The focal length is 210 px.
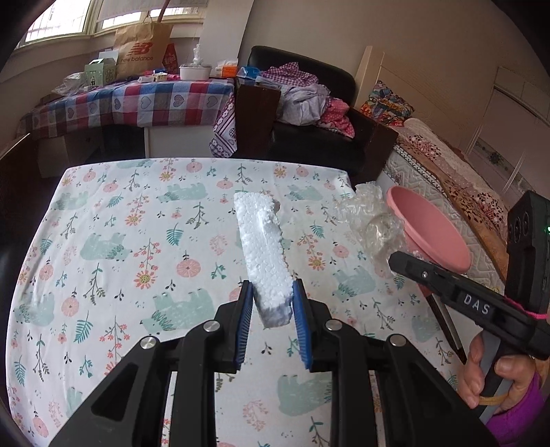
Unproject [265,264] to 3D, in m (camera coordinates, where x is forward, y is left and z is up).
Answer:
(0.131, 0.005, -0.019)

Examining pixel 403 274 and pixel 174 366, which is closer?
pixel 174 366

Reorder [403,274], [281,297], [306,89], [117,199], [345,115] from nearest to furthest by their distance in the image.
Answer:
1. [281,297]
2. [403,274]
3. [117,199]
4. [306,89]
5. [345,115]

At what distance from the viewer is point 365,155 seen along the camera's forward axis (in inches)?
41.96

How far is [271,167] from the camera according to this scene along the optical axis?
34.1 cm

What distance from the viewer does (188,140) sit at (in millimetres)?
880

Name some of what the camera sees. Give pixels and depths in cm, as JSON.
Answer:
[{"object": "black armchair", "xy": [309, 138], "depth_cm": 95.6}, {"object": "floral cloth", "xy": [120, 241], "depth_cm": 18.5}, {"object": "checked-cloth table", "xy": [138, 103], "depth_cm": 63.9}, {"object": "long white foam block", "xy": [262, 241], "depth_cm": 14.1}, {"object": "bed", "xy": [447, 164], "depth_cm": 90.7}]

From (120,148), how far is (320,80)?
4.879 ft

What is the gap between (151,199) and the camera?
23.8cm

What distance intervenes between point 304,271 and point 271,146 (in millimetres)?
813

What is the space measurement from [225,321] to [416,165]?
1.221m

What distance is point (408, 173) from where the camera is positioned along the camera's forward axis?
98.2cm

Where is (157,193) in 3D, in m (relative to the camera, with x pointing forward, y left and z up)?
(0.248, 0.154, 0.053)

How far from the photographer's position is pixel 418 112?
1.402m

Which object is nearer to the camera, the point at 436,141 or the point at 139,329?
the point at 139,329

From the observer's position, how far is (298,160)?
0.981 meters

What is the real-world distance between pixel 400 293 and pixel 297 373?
0.558 ft

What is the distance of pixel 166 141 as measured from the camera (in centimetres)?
85.9
